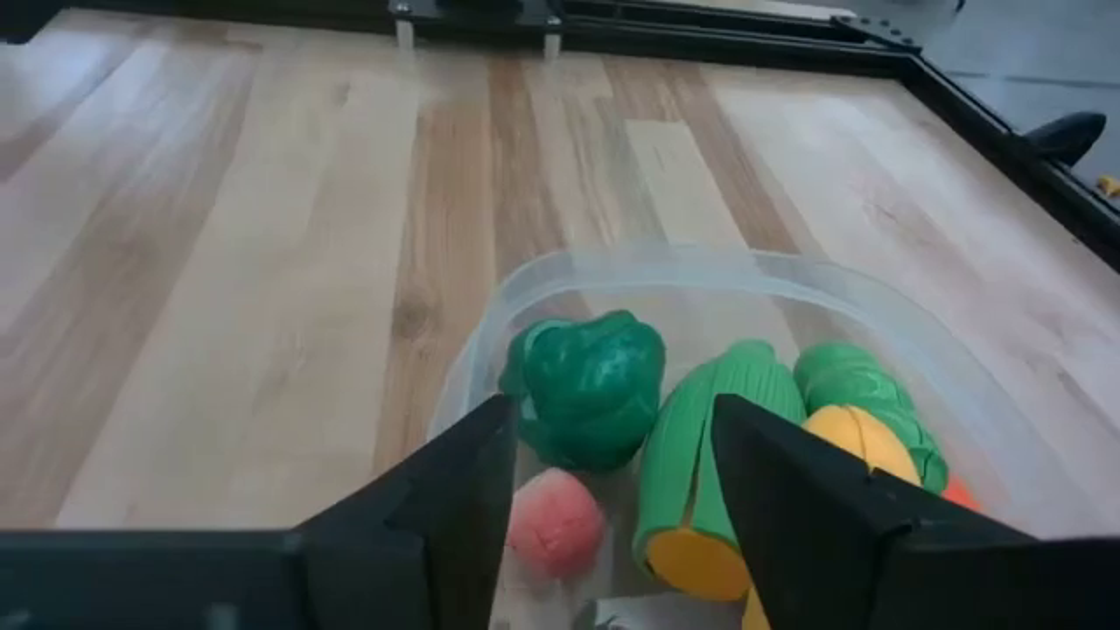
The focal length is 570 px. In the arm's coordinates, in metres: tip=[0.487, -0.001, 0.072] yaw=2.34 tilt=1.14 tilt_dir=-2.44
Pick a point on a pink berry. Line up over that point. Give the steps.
Pink berry: pixel (557, 522)
Going straight down, the gripper lands at: (568, 544)
Gap right in the image ≈ -0.004 m
Gap up in the image ≈ 0.005 m
Image right, in the arm's axes = (cos(yaw), sin(yaw)) = (cos(2.34), sin(2.34)) = (-0.696, 0.718)
Image up, in the arm's axes = (-sin(yaw), cos(yaw)) = (-0.718, -0.696)
Move = gap right × image right + gap up × image up = -0.004 × (-0.696, 0.718) + 0.005 × (-0.718, -0.696) = (-0.001, -0.006) m
Target = tip + move = (0.487, -0.001) + (-0.001, -0.006) = (0.486, -0.007) m
Distance to move = √((-0.001)² + (-0.006)²) = 0.006 m
Lined up before moving (within 0.02 m)? 0.006 < 0.02, so yes
